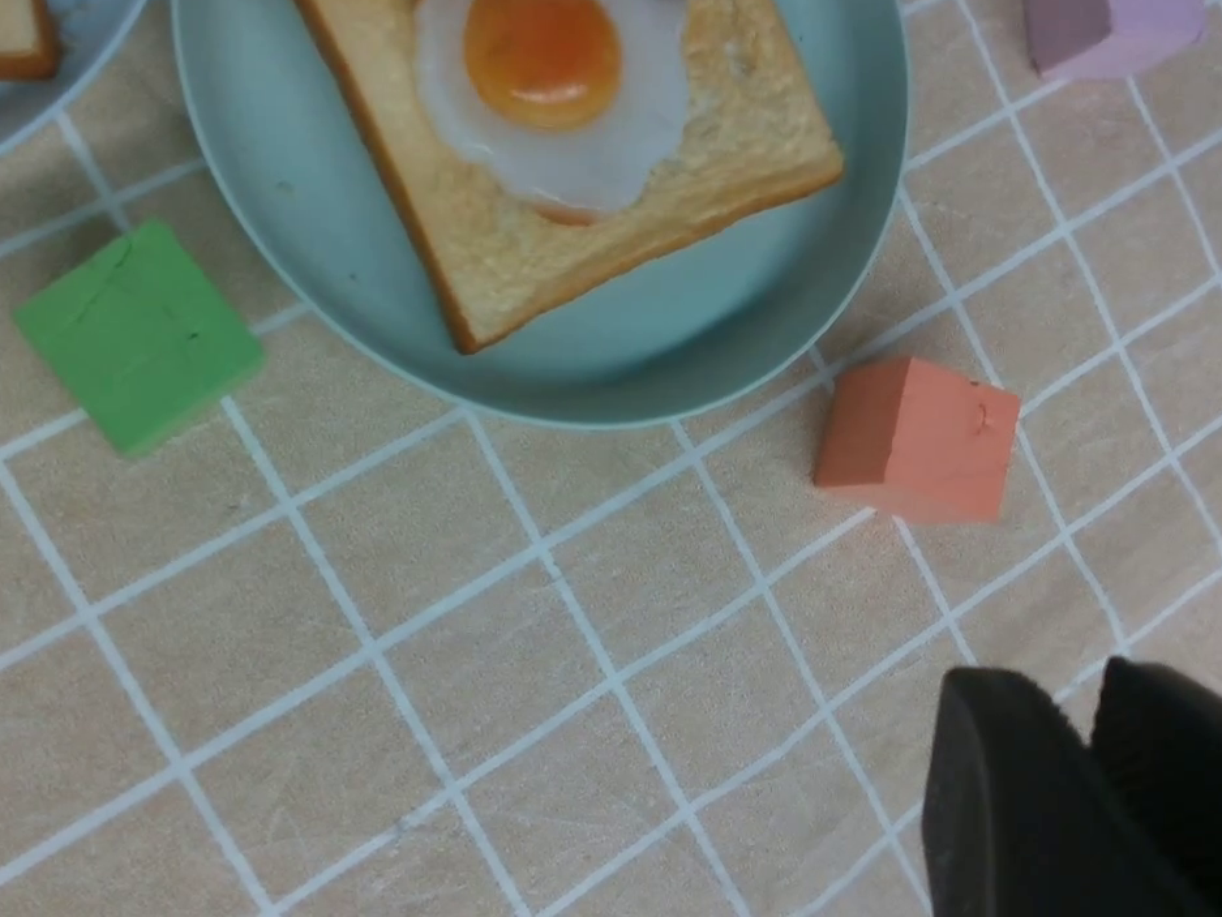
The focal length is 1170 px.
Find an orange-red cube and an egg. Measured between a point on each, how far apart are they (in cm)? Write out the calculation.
Orange-red cube: pixel (921, 425), depth ≈ 30.1 cm
Egg: pixel (551, 67), depth ≈ 28.1 cm
Gap across the image ≈ 12.6 cm
Depth gap = 30.1 - 28.1 = 2.0 cm
Straight-line distance = √(gap across the image² + depth gap²) = √(12.6² + 2.0²) = 12.8 cm
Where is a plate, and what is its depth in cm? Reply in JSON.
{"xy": [689, 328], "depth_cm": 31.5}
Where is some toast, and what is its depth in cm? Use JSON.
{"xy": [515, 262], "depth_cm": 28.2}
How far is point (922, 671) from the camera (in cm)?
33.5
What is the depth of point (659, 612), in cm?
30.7
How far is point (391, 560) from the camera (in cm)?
28.5
